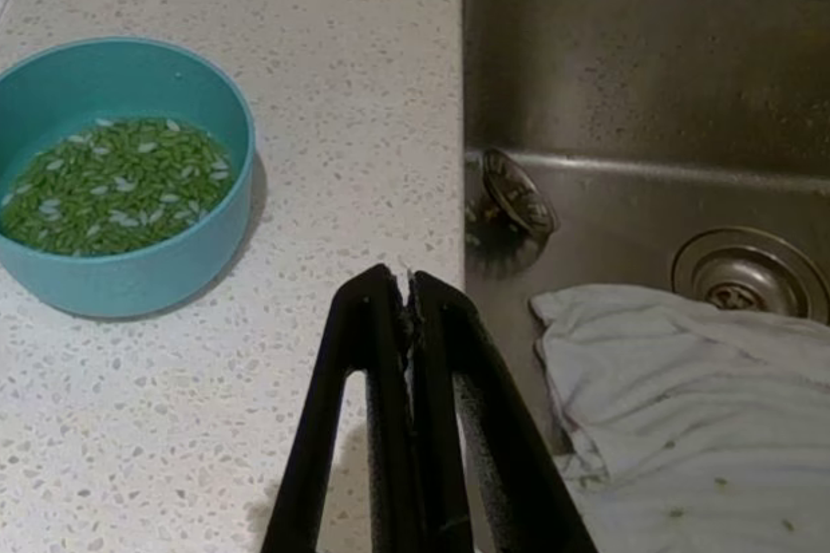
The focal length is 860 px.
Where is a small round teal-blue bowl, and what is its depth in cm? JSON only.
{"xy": [82, 82], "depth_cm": 35.8}
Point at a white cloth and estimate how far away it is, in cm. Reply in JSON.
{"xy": [795, 457], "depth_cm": 55.2}
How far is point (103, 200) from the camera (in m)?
0.356
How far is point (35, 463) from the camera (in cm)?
31.8
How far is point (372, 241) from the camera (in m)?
0.372
